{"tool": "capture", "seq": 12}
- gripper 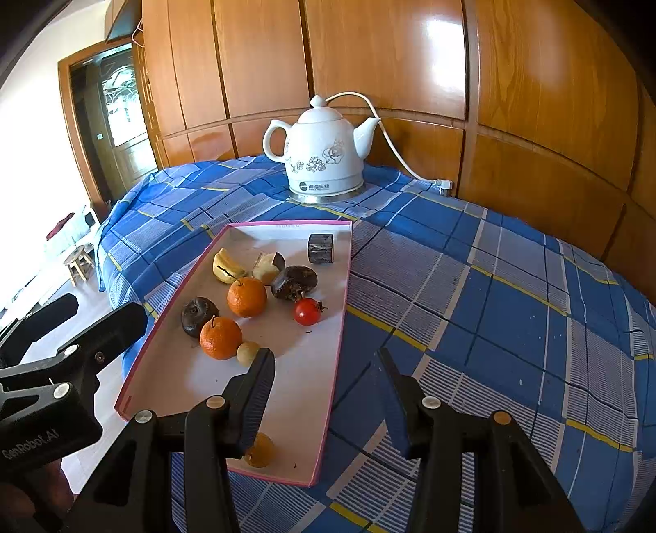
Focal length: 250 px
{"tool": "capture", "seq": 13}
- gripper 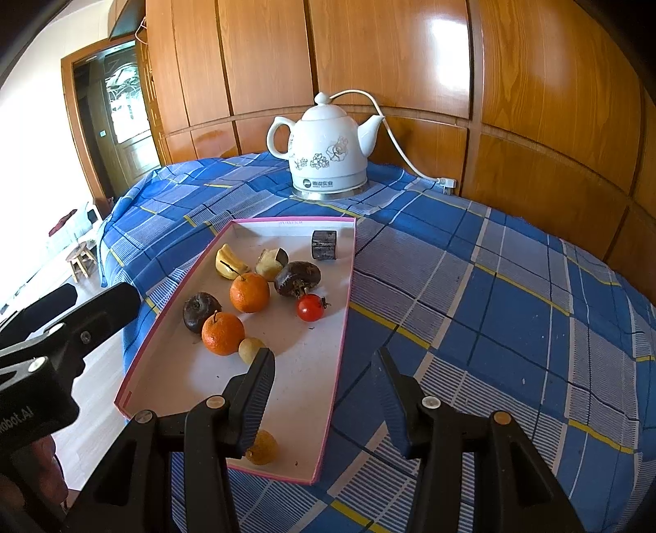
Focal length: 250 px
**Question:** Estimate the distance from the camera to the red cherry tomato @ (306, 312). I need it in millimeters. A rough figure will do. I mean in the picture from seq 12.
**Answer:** 229 mm

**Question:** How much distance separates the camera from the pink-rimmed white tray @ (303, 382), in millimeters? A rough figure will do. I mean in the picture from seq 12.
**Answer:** 200 mm

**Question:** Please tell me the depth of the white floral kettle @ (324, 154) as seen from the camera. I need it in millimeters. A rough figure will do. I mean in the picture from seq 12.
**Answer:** 382 mm

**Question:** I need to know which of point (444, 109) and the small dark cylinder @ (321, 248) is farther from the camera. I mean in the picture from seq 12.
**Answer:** point (444, 109)

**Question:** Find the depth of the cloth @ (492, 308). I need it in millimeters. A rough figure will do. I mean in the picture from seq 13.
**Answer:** 241 mm

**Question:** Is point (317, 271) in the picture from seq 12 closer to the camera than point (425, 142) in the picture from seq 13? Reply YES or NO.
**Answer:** YES

